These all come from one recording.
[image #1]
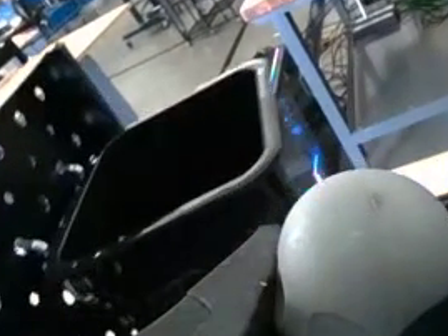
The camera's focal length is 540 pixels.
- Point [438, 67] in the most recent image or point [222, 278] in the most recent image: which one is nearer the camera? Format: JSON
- {"answer": "point [222, 278] in the most recent image"}
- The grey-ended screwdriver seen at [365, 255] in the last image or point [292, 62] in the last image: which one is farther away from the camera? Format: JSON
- {"answer": "point [292, 62] in the last image"}
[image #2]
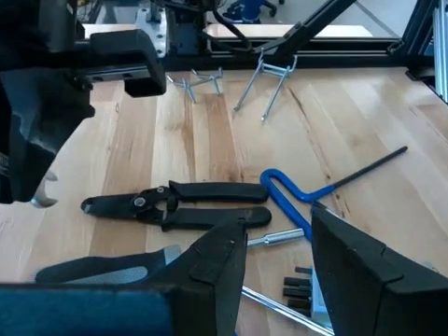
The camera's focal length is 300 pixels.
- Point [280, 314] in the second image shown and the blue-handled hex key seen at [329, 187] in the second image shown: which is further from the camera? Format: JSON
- {"answer": "blue-handled hex key seen at [329, 187] in the second image shown"}
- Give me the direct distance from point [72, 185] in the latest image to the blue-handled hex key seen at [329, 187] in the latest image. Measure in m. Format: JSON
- {"answer_m": 0.25}
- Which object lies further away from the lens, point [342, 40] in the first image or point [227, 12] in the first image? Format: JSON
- {"answer": "point [227, 12] in the first image"}
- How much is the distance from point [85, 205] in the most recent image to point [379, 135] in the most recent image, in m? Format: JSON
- {"answer_m": 0.33}
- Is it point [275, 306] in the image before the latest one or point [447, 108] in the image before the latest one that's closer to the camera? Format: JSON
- {"answer": "point [275, 306] in the image before the latest one"}
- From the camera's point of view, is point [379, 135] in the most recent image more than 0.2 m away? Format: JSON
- {"answer": true}
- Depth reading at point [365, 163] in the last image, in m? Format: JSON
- {"answer_m": 0.32}
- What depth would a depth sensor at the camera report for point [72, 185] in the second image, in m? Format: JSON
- {"answer_m": 0.30}
